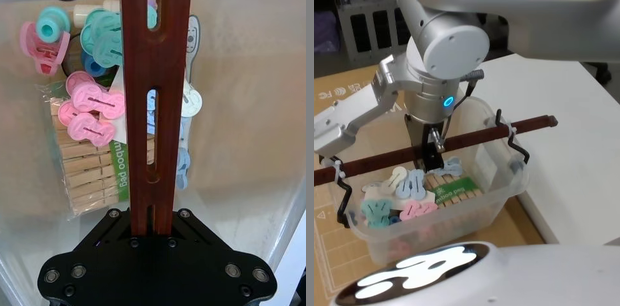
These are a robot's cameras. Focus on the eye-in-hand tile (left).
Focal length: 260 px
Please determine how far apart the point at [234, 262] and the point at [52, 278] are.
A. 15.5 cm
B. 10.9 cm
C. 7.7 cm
C. 7.7 cm

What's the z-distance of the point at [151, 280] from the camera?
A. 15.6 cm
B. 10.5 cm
B. 10.5 cm

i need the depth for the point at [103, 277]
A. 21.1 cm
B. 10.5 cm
B. 10.5 cm

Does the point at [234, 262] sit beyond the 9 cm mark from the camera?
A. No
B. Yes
B. Yes

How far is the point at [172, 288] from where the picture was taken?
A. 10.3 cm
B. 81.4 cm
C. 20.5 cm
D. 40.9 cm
A. 10.3 cm

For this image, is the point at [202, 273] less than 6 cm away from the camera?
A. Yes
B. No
B. No

